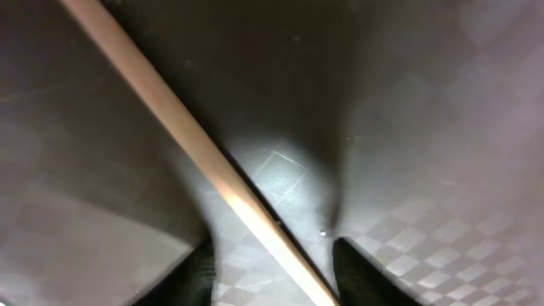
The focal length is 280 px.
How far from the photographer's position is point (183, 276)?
6.6cm

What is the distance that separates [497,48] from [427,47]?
1.8 centimetres

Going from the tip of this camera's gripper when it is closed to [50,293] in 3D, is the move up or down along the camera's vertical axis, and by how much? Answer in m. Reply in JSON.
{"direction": "down", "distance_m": 0.018}

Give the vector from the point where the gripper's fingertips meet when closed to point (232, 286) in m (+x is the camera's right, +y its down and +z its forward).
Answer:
(-0.016, 0.020, 0.015)

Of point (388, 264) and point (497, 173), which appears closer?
point (497, 173)

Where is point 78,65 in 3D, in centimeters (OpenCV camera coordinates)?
(-4.1, -1.8, 5.7)

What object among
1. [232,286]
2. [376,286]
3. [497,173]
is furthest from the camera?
[232,286]

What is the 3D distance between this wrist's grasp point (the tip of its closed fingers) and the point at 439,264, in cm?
7.7

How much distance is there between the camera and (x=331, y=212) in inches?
3.59

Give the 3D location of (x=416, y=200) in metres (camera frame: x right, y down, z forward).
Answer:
(0.048, 0.016, 0.093)

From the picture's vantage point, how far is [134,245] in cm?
9.0

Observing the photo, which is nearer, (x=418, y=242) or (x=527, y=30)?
(x=527, y=30)

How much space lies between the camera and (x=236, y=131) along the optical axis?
70mm

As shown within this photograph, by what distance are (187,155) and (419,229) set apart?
8.7 cm

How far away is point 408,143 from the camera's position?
0.257 ft

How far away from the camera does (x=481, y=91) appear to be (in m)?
0.07

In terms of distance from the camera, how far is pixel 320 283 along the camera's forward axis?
0.11 meters

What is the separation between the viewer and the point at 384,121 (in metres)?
0.07

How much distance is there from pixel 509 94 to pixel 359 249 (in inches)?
2.70

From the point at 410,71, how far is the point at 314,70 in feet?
0.08

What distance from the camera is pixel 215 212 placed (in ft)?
0.28

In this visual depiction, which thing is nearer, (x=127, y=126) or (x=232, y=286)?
(x=127, y=126)

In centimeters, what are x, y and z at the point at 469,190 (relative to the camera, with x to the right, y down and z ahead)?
(6.7, 1.3, 9.3)

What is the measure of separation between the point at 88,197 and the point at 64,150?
0.02 m

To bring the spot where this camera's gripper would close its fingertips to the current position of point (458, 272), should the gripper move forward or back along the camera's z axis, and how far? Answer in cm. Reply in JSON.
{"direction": "forward", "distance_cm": 2.9}

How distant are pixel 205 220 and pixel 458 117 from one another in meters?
0.08

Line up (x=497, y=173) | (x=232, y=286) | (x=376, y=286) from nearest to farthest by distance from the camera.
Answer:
1. (x=376, y=286)
2. (x=497, y=173)
3. (x=232, y=286)
